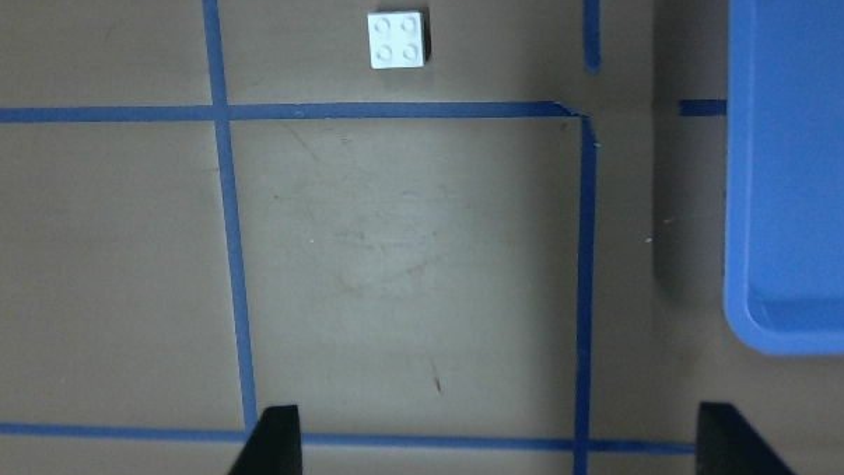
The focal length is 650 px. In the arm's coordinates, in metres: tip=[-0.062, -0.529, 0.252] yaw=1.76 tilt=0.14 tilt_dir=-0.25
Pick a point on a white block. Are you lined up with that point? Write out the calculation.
White block: pixel (396, 31)
Where the gripper would land: (496, 167)
Offset right in the picture ≈ -0.062 m
Offset up in the picture ≈ 0.087 m
Picture right, in the arm's axes = (cos(yaw), sin(yaw)) = (cos(1.76), sin(1.76)) = (-0.188, 0.982)
Picture up, in the arm's axes = (-sin(yaw), cos(yaw)) = (-0.982, -0.188)
Move = offset right * picture right + offset up * picture up = -0.062 * (-0.188, 0.982) + 0.087 * (-0.982, -0.188) = (-0.074, -0.077) m
Target = tip + move = (-0.062, -0.529) + (-0.074, -0.077) = (-0.136, -0.606) m
Length of the move = sqrt((-0.074)^2 + (-0.077)^2) = 0.107 m
Lined up (within 0.02 m)? 0.107 >= 0.02, so no
